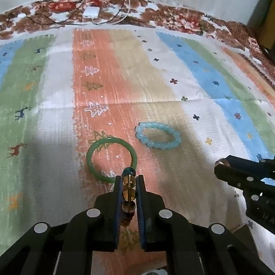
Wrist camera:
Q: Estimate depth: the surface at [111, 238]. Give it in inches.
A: 2.4 in
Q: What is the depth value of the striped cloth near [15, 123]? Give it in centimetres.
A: 24.1 cm
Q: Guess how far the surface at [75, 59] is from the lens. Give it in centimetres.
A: 37.9 cm
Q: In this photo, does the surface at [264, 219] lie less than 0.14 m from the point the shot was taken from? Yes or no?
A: yes
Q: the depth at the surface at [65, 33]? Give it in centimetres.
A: 45.9 cm
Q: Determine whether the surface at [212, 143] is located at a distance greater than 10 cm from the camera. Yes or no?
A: yes
